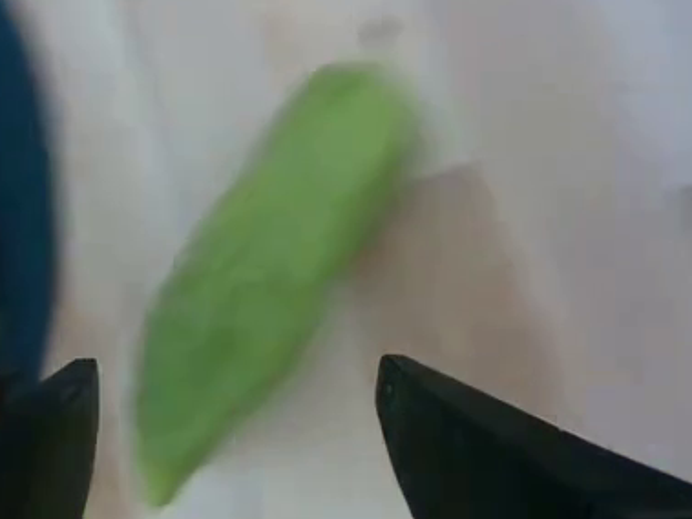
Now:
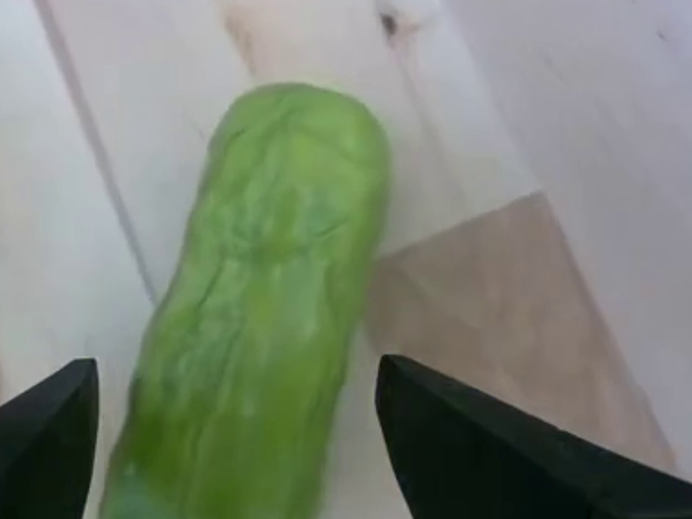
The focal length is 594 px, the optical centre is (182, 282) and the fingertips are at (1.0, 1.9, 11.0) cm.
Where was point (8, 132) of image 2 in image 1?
[92, 94]
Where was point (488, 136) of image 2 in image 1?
[442, 116]
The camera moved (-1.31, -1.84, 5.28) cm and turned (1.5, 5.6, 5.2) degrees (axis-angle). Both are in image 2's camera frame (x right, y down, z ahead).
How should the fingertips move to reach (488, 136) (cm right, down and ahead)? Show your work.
In image 1: (442, 116)
Lens distortion: small
With the camera's turn undone = (442, 116) rotated by (-1.5, -5.6, -5.2) degrees = (359, 119)
Parallax in x = 359 - 488 = -129 px
Pixels from centre = 359 - 182 = 177 px
Depth = (focal length * move right - pixels from centre * move ahead) / parallax = (594 * (-1.31) - 177 * 5.28) / (-129) = (-778.14 - 934.56) / (-129) = -1712.7 / (-129) = 13.3 cm
Right of the camera = (x - centre x) * depth / focal length = (488 - 182) * 13.3 / 594 = 6.9 cm
Down from the camera = (y - centre y) * depth / focal length = (136 - 282) * 13.3 / 594 = -3.3 cm
Offset = (right, down, depth) - fingertips = (6.9, -3.3, 13.3) - (1.0, 1.9, 11.0) = (5.9, -5.2, 2.3) cm
Between the fingers? no
